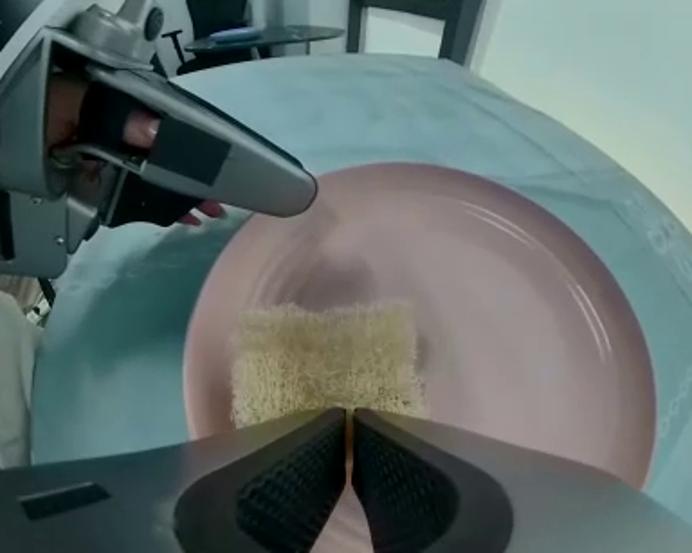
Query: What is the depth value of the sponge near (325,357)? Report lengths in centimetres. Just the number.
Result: 12.7
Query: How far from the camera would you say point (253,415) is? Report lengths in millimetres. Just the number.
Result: 118
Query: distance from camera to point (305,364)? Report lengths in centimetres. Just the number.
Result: 12.6
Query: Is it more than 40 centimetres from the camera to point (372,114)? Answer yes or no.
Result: No.
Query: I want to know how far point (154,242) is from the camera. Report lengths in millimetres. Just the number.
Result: 179
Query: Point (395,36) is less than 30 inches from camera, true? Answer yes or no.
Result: No.
